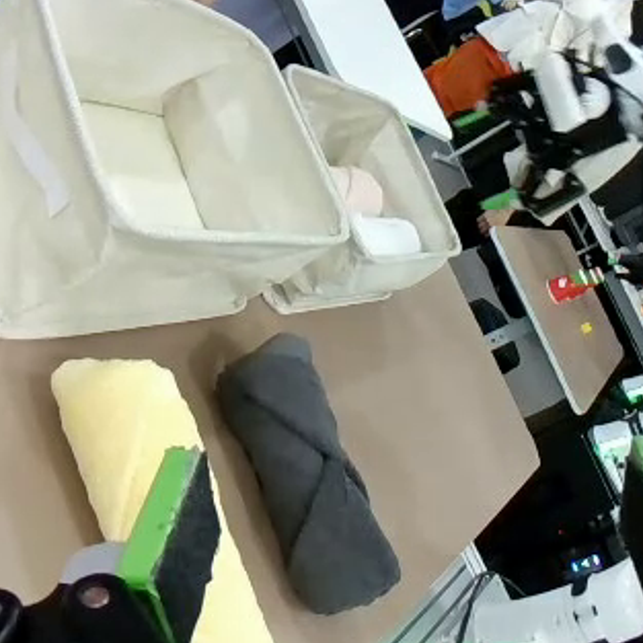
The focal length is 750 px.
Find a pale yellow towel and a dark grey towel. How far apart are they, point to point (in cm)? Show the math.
Pale yellow towel: at (126, 411), depth: about 40.2 cm
Dark grey towel: at (339, 555), depth: about 50.4 cm
Gap in the image plane: about 16.9 cm
Depth gap = 50.4 - 40.2 = 10.2 cm
Distance = sqrt(gap in the image plane^2 + depth gap^2) = sqrt(16.9^2 + 10.2^2) = 19.7 cm
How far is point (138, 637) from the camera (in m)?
0.09
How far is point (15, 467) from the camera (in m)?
0.38
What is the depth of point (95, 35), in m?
0.51
